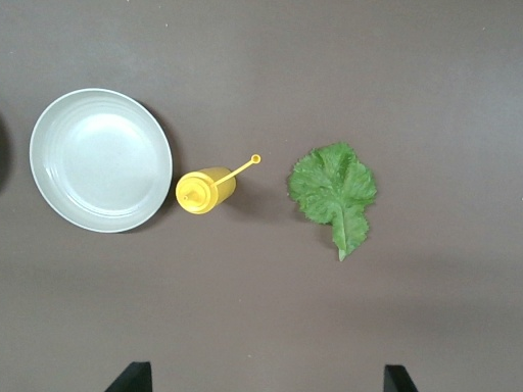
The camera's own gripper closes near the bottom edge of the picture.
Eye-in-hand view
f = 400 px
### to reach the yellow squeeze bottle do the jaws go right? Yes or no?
no

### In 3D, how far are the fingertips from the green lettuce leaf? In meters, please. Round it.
0.43m

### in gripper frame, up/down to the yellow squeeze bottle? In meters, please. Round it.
0.07m up

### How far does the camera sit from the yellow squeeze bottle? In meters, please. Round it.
0.43m

